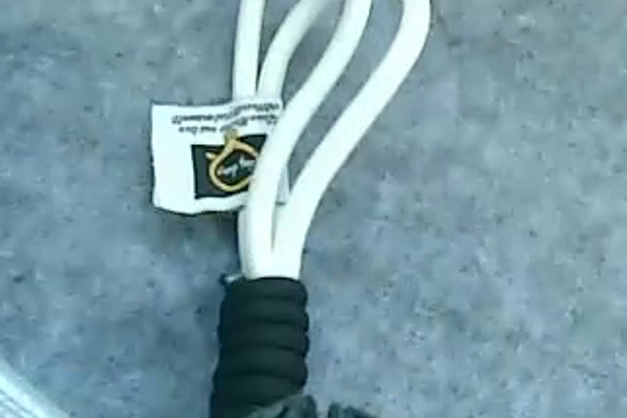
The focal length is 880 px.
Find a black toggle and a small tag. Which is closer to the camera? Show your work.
Black toggle: pixel (264, 321), depth ≈ 15.9 cm
Small tag: pixel (208, 147), depth ≈ 18.6 cm
Comparison: 15.9 < 18.6
Closer: black toggle
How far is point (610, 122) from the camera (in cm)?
21.3
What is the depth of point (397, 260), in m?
0.186
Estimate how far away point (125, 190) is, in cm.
18.2
